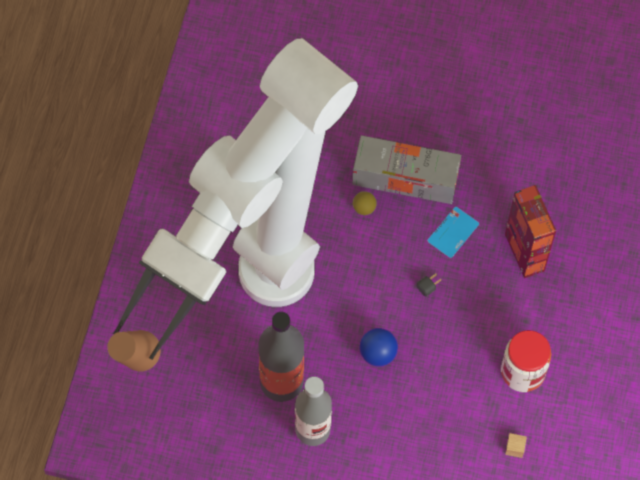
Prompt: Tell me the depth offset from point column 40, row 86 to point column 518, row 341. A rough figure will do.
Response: Approximately -4 feet.

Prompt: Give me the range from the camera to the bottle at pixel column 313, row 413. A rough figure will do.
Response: Approximately 12 feet.

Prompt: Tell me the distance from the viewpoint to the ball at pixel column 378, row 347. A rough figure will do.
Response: Approximately 13 feet.

